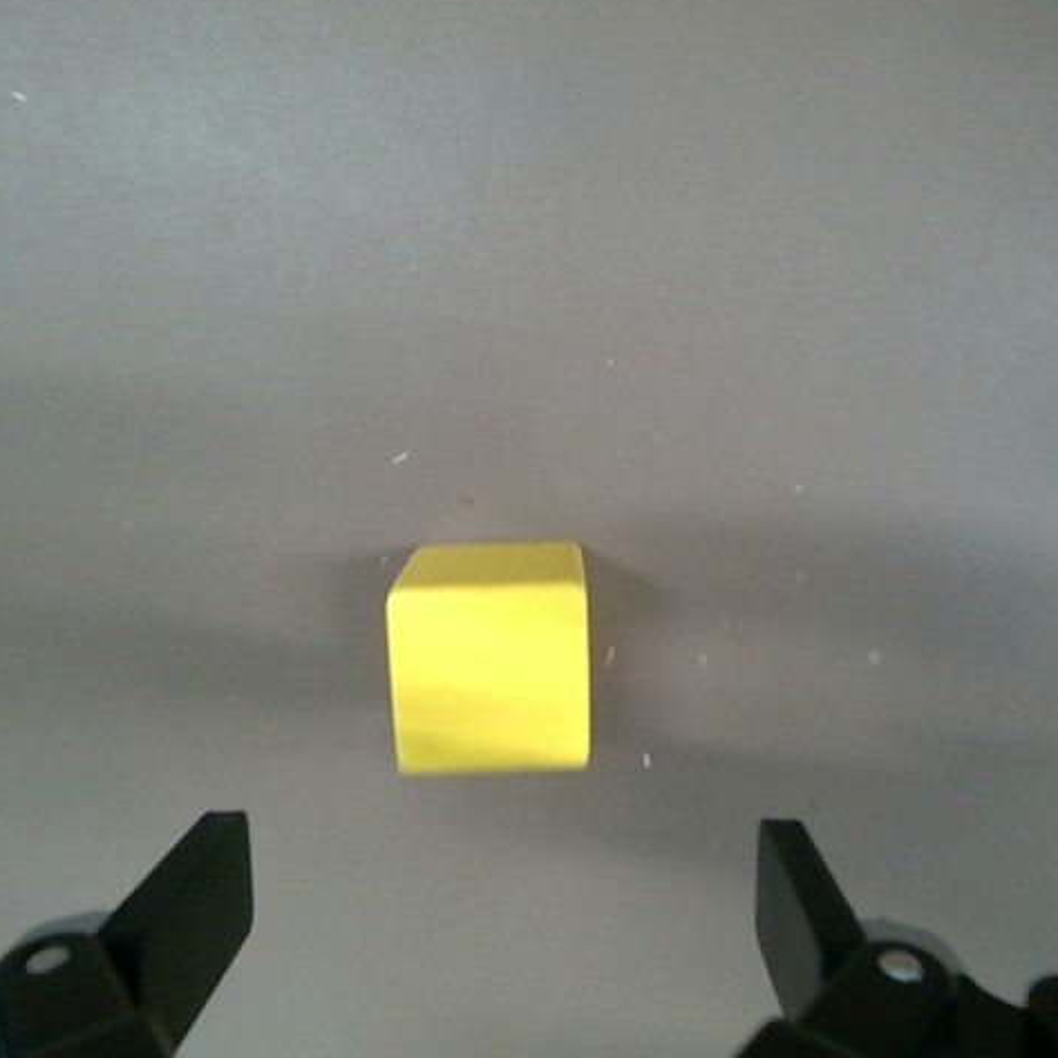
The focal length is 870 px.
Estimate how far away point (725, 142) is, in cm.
23.3
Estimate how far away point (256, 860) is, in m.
0.281
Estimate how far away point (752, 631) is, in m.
0.263
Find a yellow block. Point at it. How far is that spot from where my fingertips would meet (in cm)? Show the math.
Where the fingertips would meet: at (512, 839), depth: about 16.4 cm
Yellow block: at (486, 620), depth: about 21.4 cm
Forward = object depth - fingertip depth = 21.4 - 16.4 = 5.0 cm
Right of the fingertips: about -1.0 cm
Down from the fingertips: about -3.6 cm
Straight-line distance = sqrt(forward^2 + right^2 + down^2) = sqrt(5.0^2 + (-1.0)^2 + (-3.6)^2) = 6.2 cm
